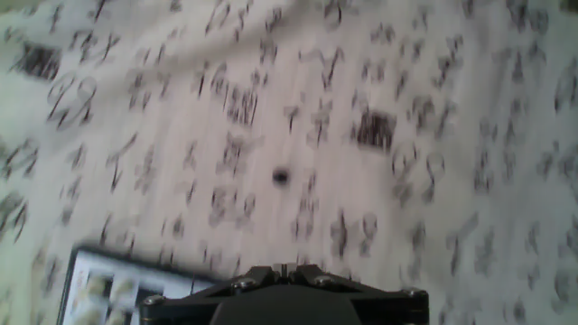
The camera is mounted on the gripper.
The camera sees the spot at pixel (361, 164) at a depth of 36.2 centimetres.
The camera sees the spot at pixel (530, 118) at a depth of 35.3 centimetres.
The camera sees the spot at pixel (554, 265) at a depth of 35.9 centimetres.
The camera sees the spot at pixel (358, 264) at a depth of 35.8 centimetres.
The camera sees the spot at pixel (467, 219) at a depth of 35.5 centimetres.
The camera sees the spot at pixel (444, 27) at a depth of 36.2 centimetres.
